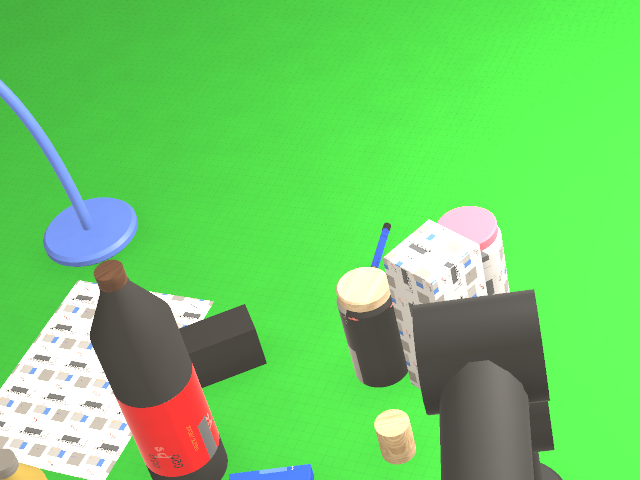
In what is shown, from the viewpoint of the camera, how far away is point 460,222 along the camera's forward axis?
1.50 meters

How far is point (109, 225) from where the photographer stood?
72.52 inches

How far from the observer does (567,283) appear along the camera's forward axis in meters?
1.61

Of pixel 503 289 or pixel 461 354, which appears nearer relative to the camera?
pixel 461 354

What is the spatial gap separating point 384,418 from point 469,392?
1.426 feet

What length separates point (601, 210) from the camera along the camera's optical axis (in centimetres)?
169.3

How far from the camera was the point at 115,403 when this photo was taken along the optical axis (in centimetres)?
160.9

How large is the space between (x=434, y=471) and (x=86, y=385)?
46.5 cm

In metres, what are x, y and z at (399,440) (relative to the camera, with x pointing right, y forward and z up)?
(0.085, 1.430, -0.215)

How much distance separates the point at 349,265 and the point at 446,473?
72.6cm

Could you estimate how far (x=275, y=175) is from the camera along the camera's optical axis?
1.88 metres

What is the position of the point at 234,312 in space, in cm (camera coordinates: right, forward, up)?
(-10.3, 159.7, -8.7)

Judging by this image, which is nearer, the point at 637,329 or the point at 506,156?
the point at 637,329

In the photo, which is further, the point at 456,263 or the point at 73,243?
the point at 73,243

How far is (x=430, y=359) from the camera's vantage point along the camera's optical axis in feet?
3.41

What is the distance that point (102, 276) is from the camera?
130.3 cm

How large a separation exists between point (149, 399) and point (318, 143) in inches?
25.58
